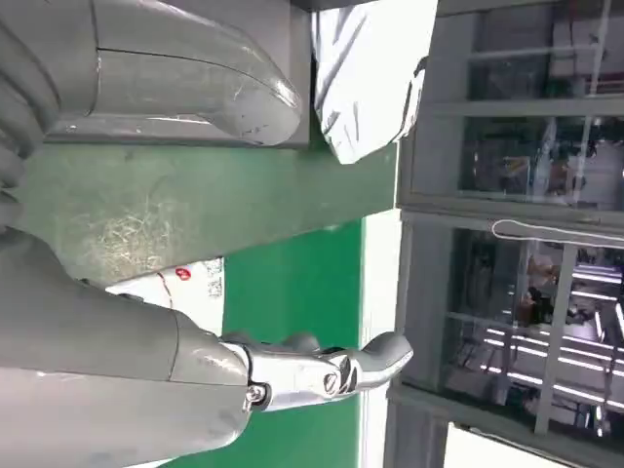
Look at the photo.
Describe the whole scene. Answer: Grey robotic fingers or arm parts reach in from the left over a green surface. White items that look like plastic bags lie nearby, one of them with a red mark. On the right, dark glass panes in grey frames show reflections of bright strip lights.
Determine the additional camera distance of the surface at column 373, row 129 over the parcel at column 183, row 283. Use metres. Answer: 0.144 m
Which one is more in the foreground, the surface at column 228, row 325 or the surface at column 508, row 215? Answer: the surface at column 228, row 325
Work out how far the surface at column 131, row 153 is from the camera's viewpoint. Use metres. Answer: 0.345 m
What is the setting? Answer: It looks like an indoor workspace with a green surface and glass panels in grey frames.
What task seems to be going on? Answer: Possibly handling plastic-wrapped packages
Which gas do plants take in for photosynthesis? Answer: Carbon dioxide
